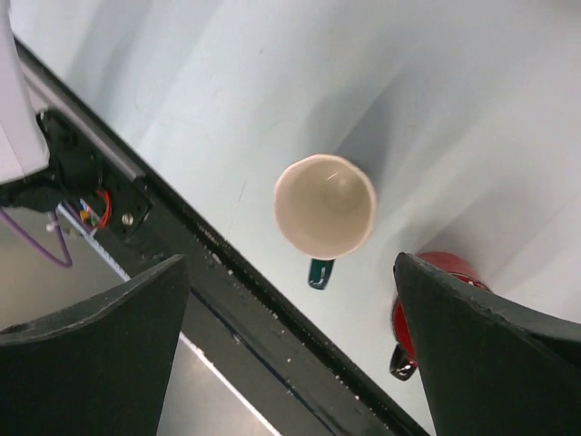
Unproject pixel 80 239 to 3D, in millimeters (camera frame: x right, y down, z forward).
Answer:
(-302, 34, 506)

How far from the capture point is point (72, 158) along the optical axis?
0.432 m

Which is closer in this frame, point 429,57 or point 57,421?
point 57,421

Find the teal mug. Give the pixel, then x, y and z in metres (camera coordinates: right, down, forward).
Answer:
(325, 207), at (0.037, -0.009, 0.374)

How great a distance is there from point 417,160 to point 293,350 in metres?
0.260

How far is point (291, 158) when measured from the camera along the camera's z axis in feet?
1.279

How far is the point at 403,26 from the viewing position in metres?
0.337

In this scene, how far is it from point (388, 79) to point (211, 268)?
0.970 ft

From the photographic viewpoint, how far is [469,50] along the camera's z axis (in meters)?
0.323

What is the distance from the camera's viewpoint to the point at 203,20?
39.9cm

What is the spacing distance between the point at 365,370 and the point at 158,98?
16.05 inches

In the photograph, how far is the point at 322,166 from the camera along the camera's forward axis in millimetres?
350

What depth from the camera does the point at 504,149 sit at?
0.325 meters

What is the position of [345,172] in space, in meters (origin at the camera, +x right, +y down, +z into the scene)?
(0.058, -0.046, 0.371)

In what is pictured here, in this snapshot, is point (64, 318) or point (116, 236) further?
point (116, 236)

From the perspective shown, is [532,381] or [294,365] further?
[294,365]

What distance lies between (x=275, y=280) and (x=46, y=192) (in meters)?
0.267

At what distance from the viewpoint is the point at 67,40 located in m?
0.463
